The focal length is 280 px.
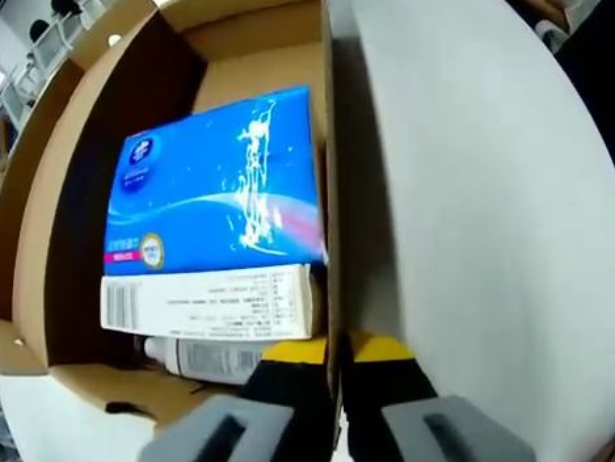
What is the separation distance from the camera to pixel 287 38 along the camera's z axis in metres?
0.218

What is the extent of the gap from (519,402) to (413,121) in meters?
0.217

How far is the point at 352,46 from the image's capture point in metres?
0.217

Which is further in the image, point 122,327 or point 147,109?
point 147,109

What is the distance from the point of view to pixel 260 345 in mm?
129

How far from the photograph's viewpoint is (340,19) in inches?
9.21

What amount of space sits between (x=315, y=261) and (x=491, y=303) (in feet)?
0.385

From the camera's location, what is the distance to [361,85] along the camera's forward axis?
0.200 meters

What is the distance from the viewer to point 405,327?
14.8 centimetres

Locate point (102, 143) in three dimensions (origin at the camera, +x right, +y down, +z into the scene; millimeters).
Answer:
(-142, -55, 144)

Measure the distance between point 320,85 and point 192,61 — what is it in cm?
14.9

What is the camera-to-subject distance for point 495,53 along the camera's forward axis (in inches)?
7.38

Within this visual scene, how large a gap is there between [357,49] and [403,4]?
11.4 centimetres

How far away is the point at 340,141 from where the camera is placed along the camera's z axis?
18.9cm

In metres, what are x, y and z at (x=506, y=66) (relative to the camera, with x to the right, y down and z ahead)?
(0.192, -0.158, 0.181)

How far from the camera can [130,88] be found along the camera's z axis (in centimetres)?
16.2

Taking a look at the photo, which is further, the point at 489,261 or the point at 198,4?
the point at 198,4

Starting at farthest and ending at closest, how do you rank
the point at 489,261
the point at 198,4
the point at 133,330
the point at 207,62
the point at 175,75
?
1. the point at 207,62
2. the point at 175,75
3. the point at 198,4
4. the point at 489,261
5. the point at 133,330

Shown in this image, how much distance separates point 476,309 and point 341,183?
0.120m

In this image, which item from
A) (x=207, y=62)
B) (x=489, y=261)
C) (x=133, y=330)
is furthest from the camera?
(x=207, y=62)

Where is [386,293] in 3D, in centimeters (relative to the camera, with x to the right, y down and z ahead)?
(4.6, 3.7, 15.6)

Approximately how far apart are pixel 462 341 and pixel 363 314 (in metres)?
0.064

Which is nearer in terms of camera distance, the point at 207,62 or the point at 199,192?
the point at 199,192
